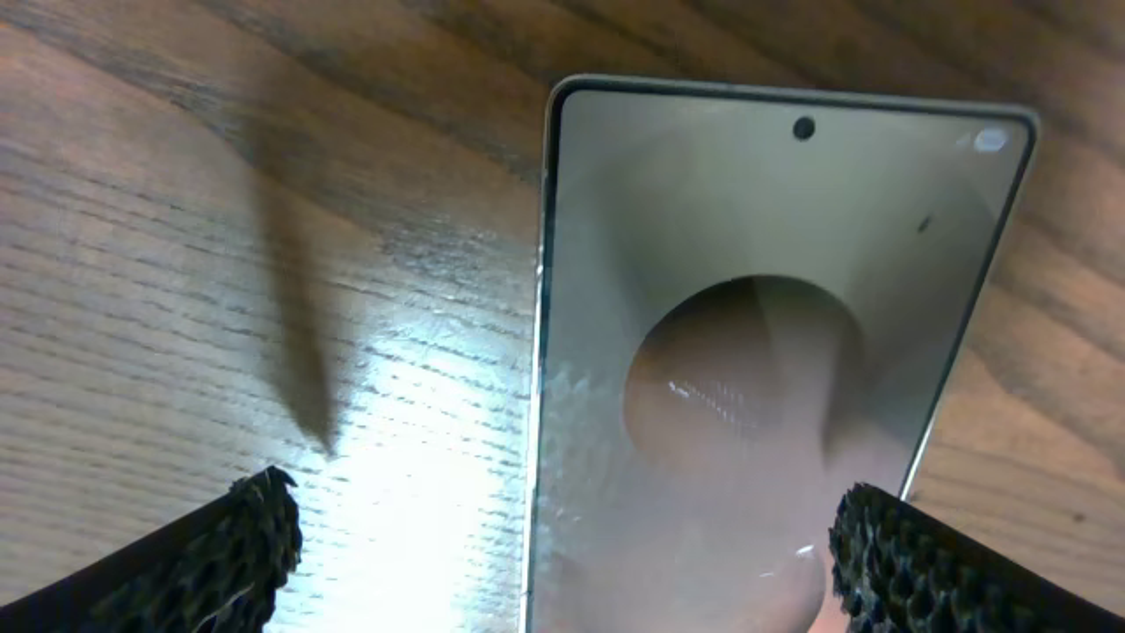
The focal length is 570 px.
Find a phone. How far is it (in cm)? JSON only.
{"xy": [776, 218], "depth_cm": 9.0}
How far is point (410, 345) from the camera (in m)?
0.102
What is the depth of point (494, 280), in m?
0.099
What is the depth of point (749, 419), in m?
0.105
